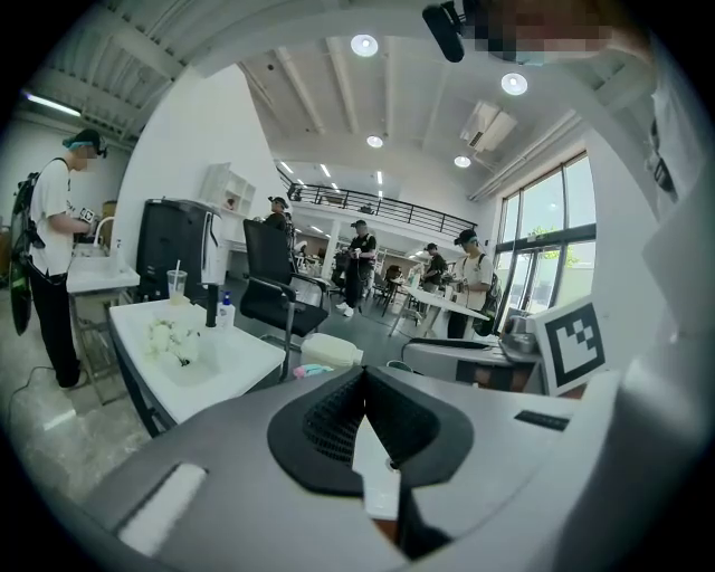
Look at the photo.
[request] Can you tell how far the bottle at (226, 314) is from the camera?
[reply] Around 20.8 in.
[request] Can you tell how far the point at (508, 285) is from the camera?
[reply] Around 145.3 in.
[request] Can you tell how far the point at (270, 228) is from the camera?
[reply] Around 43.6 in.
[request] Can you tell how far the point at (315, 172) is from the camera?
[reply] Around 241.2 in.
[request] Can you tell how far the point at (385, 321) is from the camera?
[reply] Around 115.0 in.
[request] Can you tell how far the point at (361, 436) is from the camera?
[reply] Around 12.8 in.
